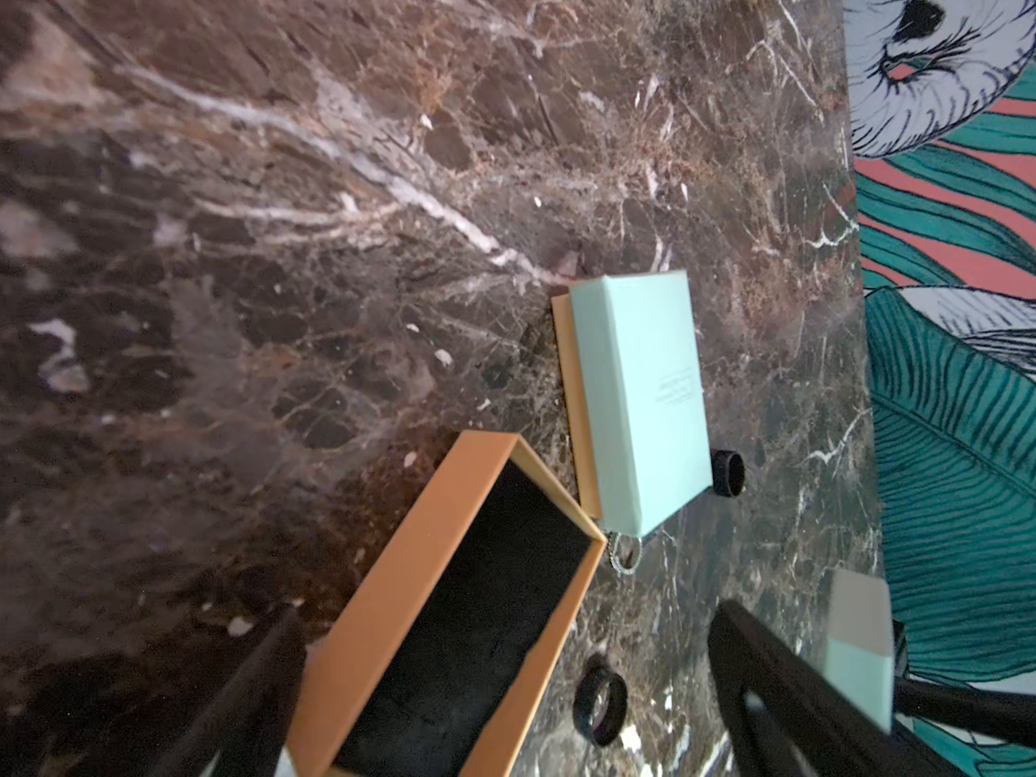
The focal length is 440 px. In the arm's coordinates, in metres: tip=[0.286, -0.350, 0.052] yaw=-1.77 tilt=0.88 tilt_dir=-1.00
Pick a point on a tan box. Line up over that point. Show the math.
Tan box: at (347, 665)
Where the gripper would land: (465, 604)
Offset right in the picture ≈ -0.026 m
Offset up in the picture ≈ -0.007 m
Picture right, in the arm's axes = (cos(yaw), sin(yaw)) = (cos(-1.77), sin(-1.77)) = (-0.198, -0.980)
Picture up, in the arm's axes = (-sin(yaw), cos(yaw)) = (0.980, -0.198)
Move = offset right * picture right + offset up * picture up = -0.026 * (-0.198, -0.980) + (-0.007) * (0.980, -0.198) = (-0.002, 0.027) m
New position = tip + move = (0.286, -0.350) + (-0.002, 0.027) = (0.284, -0.323) m
Length of the move = sqrt((-0.002)^2 + 0.027^2) = 0.027 m
Lined up before moving (within 0.02 m)? 0.027 >= 0.02, so no
